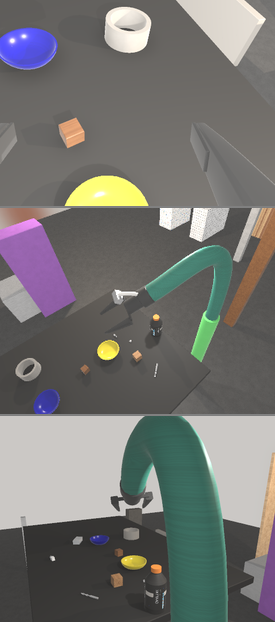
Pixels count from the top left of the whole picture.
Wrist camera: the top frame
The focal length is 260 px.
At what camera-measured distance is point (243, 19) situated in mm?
1782

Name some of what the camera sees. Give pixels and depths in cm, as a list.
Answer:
- cube (71,132): 38.6 cm
- bowl (27,48): 51.5 cm

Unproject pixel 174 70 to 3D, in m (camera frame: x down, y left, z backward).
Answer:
(-0.067, -0.076, -0.544)

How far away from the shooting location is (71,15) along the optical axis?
60.8cm

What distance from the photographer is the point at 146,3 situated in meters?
0.688

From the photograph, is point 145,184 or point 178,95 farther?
point 178,95

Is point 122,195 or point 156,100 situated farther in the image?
point 156,100

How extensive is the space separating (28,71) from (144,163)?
10.77 inches

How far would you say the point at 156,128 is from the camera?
44.7cm

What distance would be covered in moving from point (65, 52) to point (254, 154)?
39.9 centimetres

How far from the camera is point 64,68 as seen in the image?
0.502 metres

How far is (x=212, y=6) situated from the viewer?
2.011 meters

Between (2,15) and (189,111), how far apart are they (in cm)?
45.1

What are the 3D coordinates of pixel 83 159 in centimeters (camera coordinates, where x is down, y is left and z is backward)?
(8.5, 8.1, -39.3)

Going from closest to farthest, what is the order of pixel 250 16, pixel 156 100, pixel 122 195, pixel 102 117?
pixel 122 195
pixel 102 117
pixel 156 100
pixel 250 16

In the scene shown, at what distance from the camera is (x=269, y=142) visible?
0.466 meters

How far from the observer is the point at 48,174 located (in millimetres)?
372

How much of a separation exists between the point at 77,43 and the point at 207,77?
280 mm
